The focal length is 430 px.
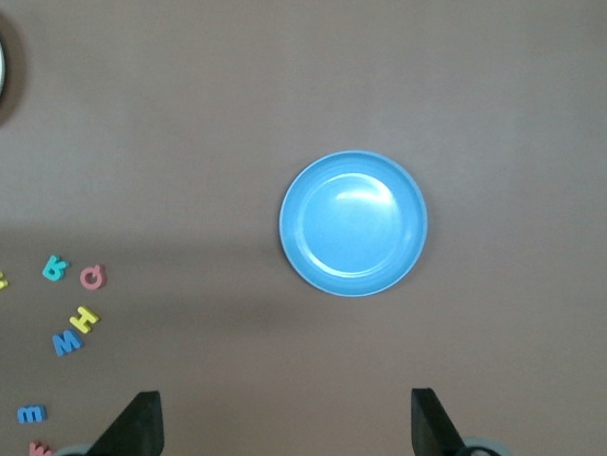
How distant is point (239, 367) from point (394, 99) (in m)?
0.442

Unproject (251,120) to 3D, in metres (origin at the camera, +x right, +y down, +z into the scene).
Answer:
(-0.072, -0.150, 0.597)

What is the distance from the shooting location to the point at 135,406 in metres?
0.134

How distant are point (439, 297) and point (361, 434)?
0.769 feet

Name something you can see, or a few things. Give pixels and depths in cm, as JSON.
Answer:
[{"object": "blue plate", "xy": [354, 225], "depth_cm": 59.0}]

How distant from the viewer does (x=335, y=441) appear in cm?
61.6

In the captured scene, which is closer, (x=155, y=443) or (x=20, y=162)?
(x=155, y=443)

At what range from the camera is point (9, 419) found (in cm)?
65.4

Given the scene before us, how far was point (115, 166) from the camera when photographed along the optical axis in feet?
2.019

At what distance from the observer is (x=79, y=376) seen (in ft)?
2.102

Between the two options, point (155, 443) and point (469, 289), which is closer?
point (155, 443)

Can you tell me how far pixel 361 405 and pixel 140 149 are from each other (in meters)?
0.487

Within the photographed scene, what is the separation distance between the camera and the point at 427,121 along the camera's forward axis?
57.9cm

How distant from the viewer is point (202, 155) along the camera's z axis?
1.984 ft

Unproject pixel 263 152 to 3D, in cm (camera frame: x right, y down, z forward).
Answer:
(-5.5, -10.5, 59.8)

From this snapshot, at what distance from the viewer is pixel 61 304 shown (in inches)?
25.00

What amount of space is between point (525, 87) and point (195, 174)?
1.537 ft

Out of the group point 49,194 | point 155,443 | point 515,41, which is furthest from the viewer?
point 49,194
